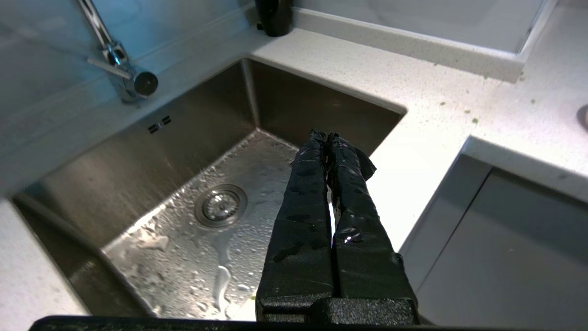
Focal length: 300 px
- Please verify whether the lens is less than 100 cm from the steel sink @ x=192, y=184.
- Yes.
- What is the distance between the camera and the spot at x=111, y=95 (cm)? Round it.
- About 58 cm.
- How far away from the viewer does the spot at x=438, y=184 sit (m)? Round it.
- About 0.39 m.
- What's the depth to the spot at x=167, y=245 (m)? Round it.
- About 0.60 m.
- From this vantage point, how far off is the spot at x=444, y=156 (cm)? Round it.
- About 42 cm.
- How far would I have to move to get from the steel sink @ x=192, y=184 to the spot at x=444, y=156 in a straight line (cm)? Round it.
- About 53 cm.
